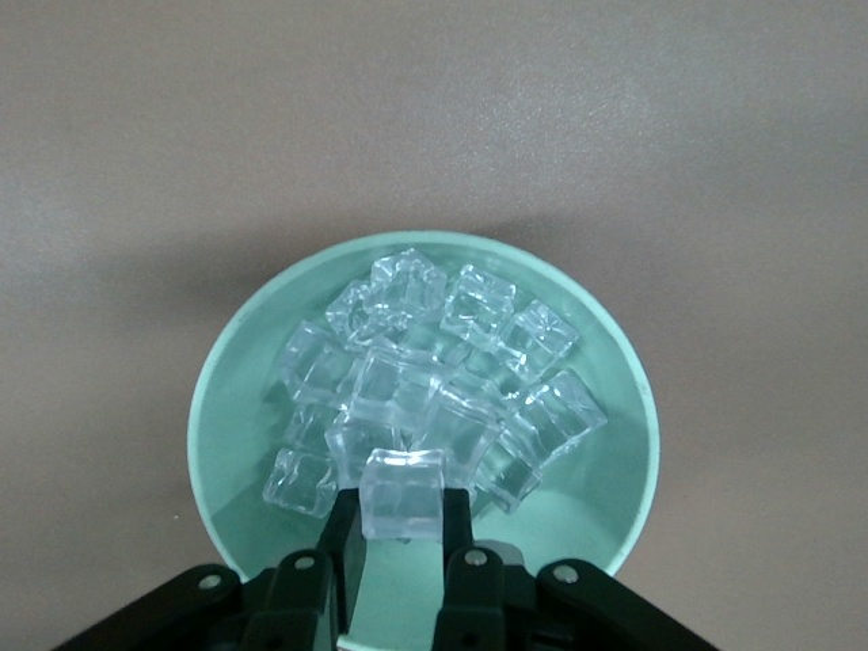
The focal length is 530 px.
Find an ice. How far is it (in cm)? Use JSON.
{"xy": [402, 482], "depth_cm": 15.4}
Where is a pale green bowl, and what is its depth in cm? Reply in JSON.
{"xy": [586, 514], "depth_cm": 17.0}
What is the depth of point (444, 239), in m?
0.137
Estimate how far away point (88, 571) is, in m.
0.223
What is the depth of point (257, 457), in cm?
17.2
